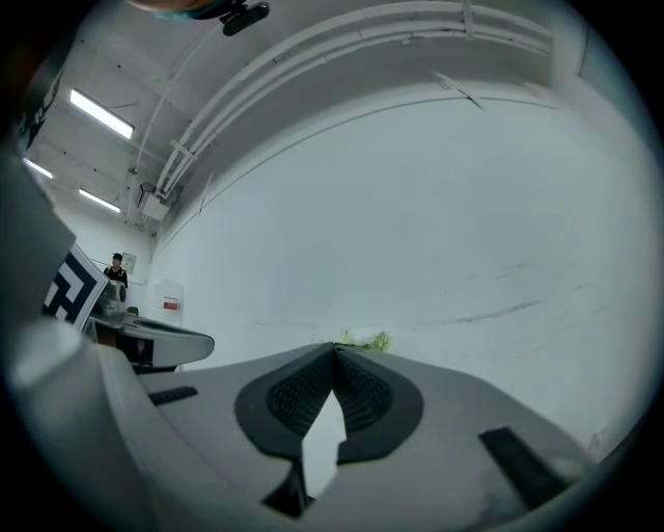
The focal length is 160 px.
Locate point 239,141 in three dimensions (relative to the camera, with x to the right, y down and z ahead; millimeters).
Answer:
(-1275, -1656, 1639)

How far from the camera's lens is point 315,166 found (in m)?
0.754

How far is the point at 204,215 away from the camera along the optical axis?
1.298 meters

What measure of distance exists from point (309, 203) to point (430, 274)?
56.8 cm

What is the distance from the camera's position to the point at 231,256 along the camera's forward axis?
853 mm

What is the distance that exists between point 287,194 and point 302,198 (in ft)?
0.399

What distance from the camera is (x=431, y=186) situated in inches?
18.63

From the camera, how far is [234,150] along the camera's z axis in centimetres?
159.1

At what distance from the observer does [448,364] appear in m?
0.319

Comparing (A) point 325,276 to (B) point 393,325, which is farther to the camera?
(A) point 325,276

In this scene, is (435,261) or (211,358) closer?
(435,261)

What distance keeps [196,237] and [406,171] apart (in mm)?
1789

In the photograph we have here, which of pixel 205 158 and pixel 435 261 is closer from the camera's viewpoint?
pixel 435 261

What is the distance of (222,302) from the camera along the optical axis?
30.79 inches

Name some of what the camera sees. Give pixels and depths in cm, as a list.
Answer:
- flowers [383,341]: 33.1 cm

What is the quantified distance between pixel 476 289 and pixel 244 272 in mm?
954

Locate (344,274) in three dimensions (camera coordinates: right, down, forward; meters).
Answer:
(0.042, 0.040, 0.521)

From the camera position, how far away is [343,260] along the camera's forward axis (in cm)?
53.8
